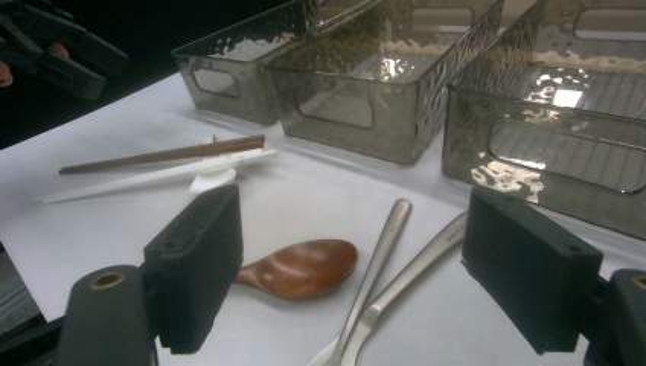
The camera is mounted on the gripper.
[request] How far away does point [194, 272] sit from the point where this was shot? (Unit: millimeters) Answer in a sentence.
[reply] In camera coordinates, point [194, 272] has a depth of 68 millimeters.
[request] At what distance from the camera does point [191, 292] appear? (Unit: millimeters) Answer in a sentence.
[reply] The depth of point [191, 292] is 67 millimeters.
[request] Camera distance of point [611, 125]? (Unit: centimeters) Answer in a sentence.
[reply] In camera coordinates, point [611, 125] has a depth of 17.1 centimeters.
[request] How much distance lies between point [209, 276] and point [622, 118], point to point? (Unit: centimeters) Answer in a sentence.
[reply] Taking depth into account, point [209, 276] and point [622, 118] are 20.6 centimeters apart.
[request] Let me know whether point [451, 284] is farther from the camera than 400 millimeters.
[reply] nope
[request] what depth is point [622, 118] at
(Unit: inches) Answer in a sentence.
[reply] Relative to the camera, point [622, 118] sits at a depth of 6.5 inches.
